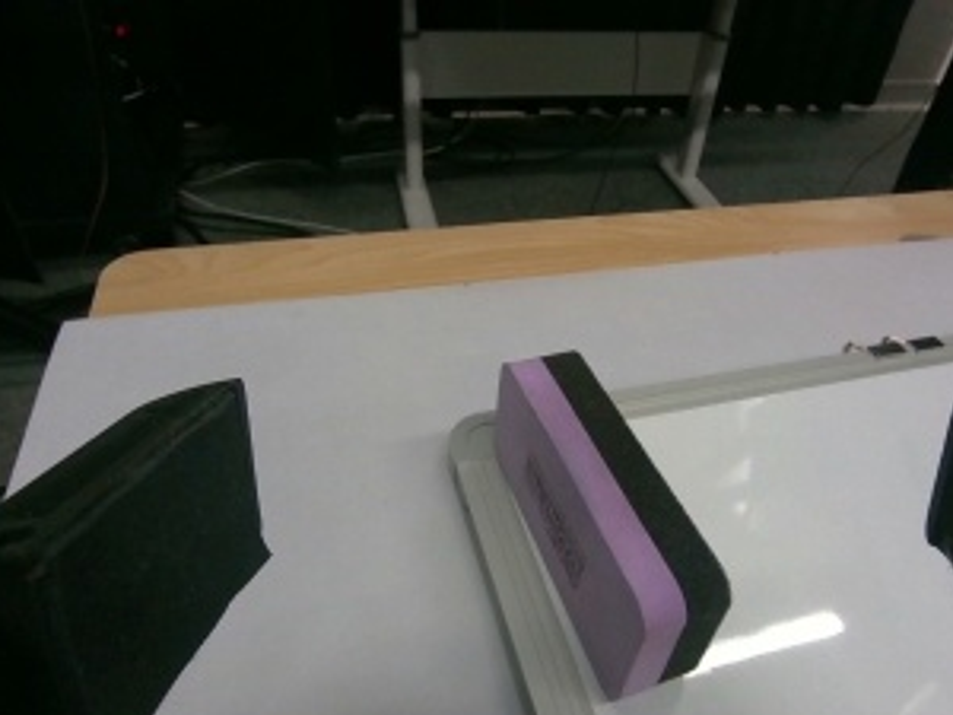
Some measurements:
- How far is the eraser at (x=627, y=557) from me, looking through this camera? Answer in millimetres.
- 185 millimetres
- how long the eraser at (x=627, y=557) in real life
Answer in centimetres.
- 10.9 centimetres
